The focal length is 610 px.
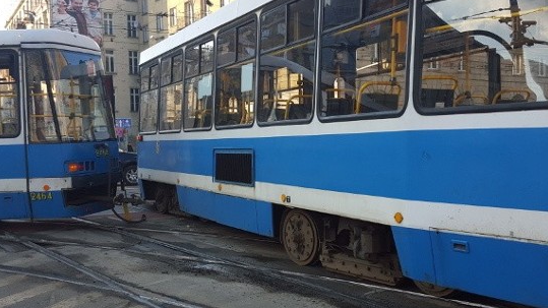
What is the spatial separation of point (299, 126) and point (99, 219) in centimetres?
707

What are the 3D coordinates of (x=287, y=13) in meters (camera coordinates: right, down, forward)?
(0.15, -1.61, 6.95)

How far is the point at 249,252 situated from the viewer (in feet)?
27.6

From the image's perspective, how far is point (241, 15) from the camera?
8.09 metres

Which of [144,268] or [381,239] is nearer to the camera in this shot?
[381,239]

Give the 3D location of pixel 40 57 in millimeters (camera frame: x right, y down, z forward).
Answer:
(-3770, -1561, 9987)

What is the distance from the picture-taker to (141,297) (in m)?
6.10

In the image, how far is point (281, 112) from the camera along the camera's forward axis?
706cm

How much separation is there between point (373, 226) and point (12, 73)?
22.6 ft

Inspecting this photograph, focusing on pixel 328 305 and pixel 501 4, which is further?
pixel 328 305

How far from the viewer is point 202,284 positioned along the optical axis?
21.7 feet

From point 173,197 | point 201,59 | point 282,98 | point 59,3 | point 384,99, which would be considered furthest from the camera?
point 59,3

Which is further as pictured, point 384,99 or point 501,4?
point 384,99

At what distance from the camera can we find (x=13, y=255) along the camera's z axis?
28.1 feet

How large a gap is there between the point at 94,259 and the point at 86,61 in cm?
402

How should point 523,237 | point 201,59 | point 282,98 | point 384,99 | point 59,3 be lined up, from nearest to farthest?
point 523,237
point 384,99
point 282,98
point 201,59
point 59,3

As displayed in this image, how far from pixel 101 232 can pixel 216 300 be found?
5176mm

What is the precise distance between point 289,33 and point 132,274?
3319 mm

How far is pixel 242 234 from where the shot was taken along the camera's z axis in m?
10.0

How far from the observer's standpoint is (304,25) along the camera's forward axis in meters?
6.59

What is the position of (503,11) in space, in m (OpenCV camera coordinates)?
(1.62, -1.00, 4.23)

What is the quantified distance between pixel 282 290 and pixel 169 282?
1.33 metres

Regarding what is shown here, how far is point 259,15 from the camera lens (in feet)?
25.0
